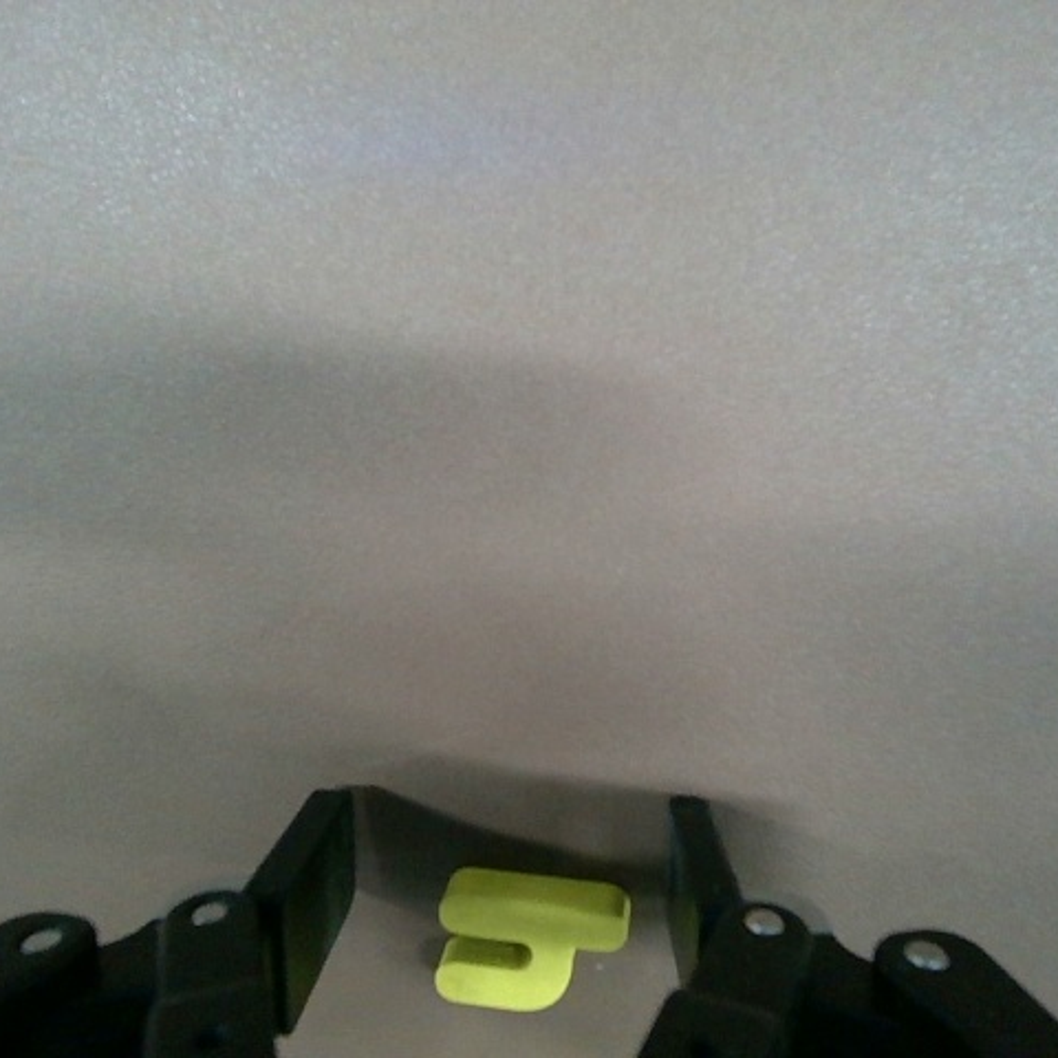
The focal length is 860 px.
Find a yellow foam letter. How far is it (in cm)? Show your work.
Position in the image: (530, 935)
Edge pixels: (524, 1010), (539, 877)
Apparent size = sqrt((539 - 524)**2 + (1010 - 877)**2) = 134 px
Physical size ~ 2.4 cm
Distance = focal length * physical size / apparent size = 860 * 2.4 / 134 = 15.4 cm
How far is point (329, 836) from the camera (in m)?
0.14
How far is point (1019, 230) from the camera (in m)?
0.13
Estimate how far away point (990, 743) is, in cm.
14.3
